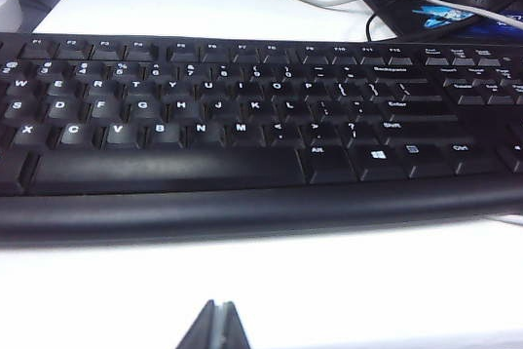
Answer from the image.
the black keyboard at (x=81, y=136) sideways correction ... Left 2.8 inches.
